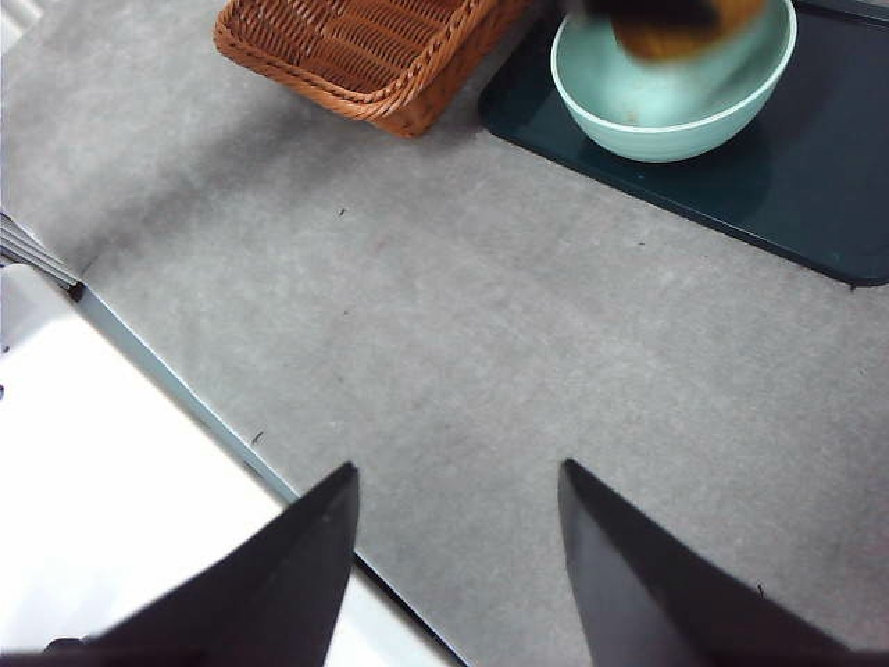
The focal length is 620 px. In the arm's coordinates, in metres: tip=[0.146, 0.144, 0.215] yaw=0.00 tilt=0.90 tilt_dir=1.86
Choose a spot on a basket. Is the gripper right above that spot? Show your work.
Basket: at (386, 63)
Where the gripper would land: (600, 585)
Offset right in the picture ≈ -0.115 m
Offset up in the picture ≈ 0.354 m
Picture right, in the arm's axes = (cos(yaw), sin(yaw)) = (cos(0.00), sin(0.00)) = (1.000, 0.000)
Picture up, in the arm's axes = (-sin(yaw), cos(yaw)) = (0.000, 1.000)
Move = offset right × picture right + offset up × picture up = -0.115 × (1.000, 0.000) + 0.354 × (0.000, 1.000) = (-0.115, 0.354) m
Target = tip + move = (0.146, 0.144) + (-0.115, 0.354) = (0.031, 0.498) m
Length of the move = √((-0.115)² + 0.354²) = 0.372 m
Lined up (within 0.02 m)? 0.372 ≥ 0.02, so no
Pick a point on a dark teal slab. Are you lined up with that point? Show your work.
Dark teal slab: at (798, 186)
Where the gripper would land: (600, 585)
Offset right in the picture ≈ 0.123 m
Offset up in the picture ≈ 0.192 m
Picture right, in the arm's axes = (cos(yaw), sin(yaw)) = (cos(0.00), sin(0.00)) = (1.000, 0.000)
Picture up, in the arm's axes = (-sin(yaw), cos(yaw)) = (0.000, 1.000)
Move = offset right × picture right + offset up × picture up = 0.123 × (1.000, 0.000) + 0.192 × (0.000, 1.000) = (0.123, 0.192) m
Target = tip + move = (0.146, 0.144) + (0.123, 0.192) = (0.269, 0.336) m
Length of the move = √(0.123² + 0.192²) = 0.228 m
Lined up (within 0.02 m)? 0.228 ≥ 0.02, so no
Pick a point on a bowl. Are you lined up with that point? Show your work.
Bowl: at (674, 110)
Where the gripper would land: (600, 585)
Offset right in the picture ≈ 0.070 m
Offset up in the picture ≈ 0.259 m
Picture right, in the arm's axes = (cos(yaw), sin(yaw)) = (cos(0.00), sin(0.00)) = (1.000, 0.000)
Picture up, in the arm's axes = (-sin(yaw), cos(yaw)) = (0.000, 1.000)
Move = offset right × picture right + offset up × picture up = 0.070 × (1.000, 0.000) + 0.259 × (0.000, 1.000) = (0.070, 0.259) m
Target = tip + move = (0.146, 0.144) + (0.070, 0.259) = (0.216, 0.403) m
Length of the move = √(0.070² + 0.259²) = 0.268 m
Lined up (within 0.02 m)? 0.268 ≥ 0.02, so no
